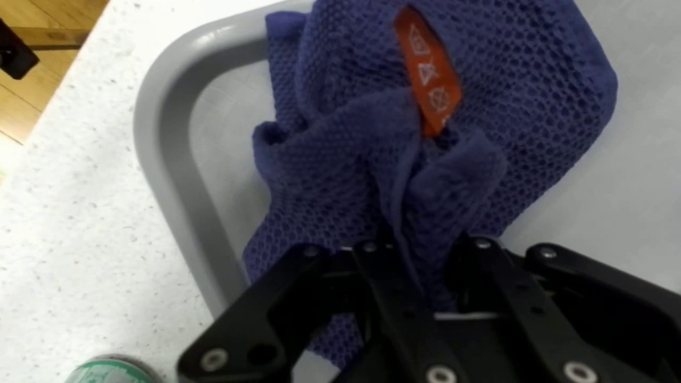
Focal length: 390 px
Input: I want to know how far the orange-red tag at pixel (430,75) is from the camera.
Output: 5.8 in
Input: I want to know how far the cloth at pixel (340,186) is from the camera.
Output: 5.8 in
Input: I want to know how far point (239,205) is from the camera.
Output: 8.3 in
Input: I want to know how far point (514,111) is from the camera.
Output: 6.0 in
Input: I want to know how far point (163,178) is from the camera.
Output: 7.4 in
